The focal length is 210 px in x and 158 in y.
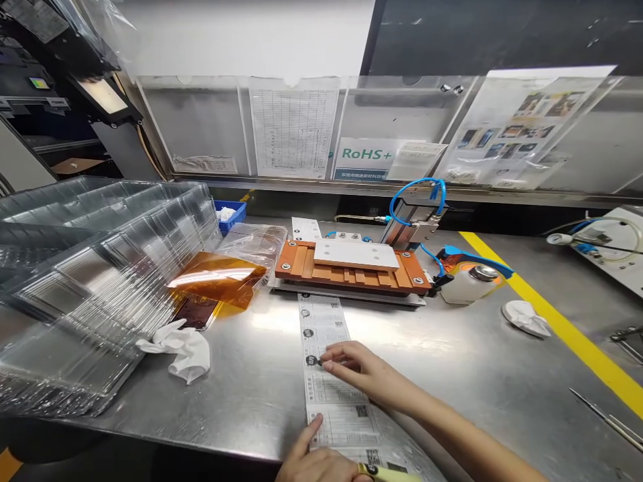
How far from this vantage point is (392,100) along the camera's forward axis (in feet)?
1.65

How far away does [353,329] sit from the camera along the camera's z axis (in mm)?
427

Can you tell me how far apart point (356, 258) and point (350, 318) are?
16.8 centimetres

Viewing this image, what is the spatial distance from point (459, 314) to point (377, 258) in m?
0.25

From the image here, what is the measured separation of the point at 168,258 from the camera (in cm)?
34.1

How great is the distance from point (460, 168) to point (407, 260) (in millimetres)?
377

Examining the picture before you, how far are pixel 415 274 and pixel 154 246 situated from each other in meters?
0.49

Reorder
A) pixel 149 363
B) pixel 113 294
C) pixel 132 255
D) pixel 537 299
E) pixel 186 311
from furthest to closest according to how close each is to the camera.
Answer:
pixel 537 299
pixel 186 311
pixel 149 363
pixel 132 255
pixel 113 294

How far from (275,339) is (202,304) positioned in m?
0.18

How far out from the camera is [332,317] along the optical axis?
43.8 cm

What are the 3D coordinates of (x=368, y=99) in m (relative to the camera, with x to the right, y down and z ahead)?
(0.104, -0.428, 0.506)

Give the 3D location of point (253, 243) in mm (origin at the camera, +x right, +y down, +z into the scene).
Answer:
(-183, 10, 551)

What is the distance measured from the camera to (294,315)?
0.43 m

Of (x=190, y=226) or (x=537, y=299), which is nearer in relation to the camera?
(x=190, y=226)

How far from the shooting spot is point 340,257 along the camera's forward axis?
44.0 centimetres

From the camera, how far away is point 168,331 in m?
0.32

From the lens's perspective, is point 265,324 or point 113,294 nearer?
point 113,294

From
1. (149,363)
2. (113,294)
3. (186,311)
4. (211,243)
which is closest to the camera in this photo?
(113,294)

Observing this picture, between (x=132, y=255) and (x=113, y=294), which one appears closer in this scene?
(x=113, y=294)

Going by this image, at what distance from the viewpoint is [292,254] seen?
0.47m

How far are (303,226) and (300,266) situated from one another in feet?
1.04

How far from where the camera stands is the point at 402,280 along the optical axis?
446mm

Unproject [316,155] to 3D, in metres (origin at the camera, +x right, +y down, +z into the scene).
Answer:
(-0.018, -0.316, 0.597)
